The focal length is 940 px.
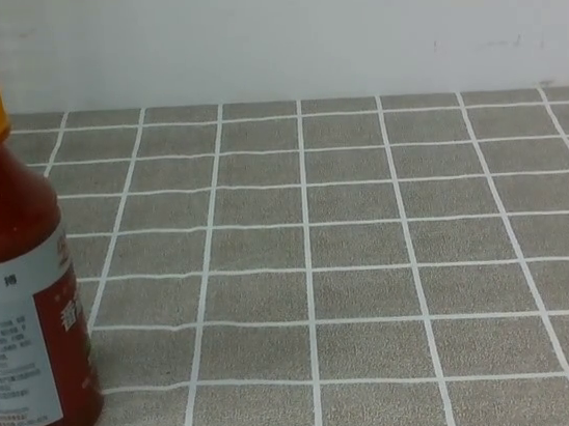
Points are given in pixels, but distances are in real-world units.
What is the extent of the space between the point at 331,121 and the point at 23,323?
0.296 m

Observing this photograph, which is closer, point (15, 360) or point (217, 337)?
point (15, 360)

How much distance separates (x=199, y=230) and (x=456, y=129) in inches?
6.73

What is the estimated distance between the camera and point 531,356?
383 mm

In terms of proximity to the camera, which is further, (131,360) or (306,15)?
(306,15)

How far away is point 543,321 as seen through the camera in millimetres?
401

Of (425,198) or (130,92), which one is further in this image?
(130,92)

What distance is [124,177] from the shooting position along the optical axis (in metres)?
0.526

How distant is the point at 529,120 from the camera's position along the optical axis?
558 millimetres

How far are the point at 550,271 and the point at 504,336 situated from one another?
0.053 metres

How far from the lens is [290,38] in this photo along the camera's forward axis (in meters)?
0.579

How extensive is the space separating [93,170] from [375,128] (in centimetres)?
16.6

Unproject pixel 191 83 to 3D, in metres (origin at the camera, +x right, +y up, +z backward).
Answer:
(-0.059, 0.081, -0.595)

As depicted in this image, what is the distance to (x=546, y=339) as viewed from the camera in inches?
15.40

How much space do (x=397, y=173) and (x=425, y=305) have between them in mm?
117

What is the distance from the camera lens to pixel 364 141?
1.795ft

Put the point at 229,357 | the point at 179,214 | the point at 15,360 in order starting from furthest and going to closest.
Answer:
the point at 179,214 > the point at 229,357 > the point at 15,360

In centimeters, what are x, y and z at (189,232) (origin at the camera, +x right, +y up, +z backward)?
(-4.8, -1.0, -47.5)

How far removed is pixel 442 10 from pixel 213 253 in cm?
21.9

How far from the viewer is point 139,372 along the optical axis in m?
0.383

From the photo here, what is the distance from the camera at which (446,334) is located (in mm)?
397

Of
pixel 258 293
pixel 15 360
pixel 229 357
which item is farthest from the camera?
pixel 258 293

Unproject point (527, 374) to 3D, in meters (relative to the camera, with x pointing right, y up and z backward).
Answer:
(0.095, -0.064, -0.373)
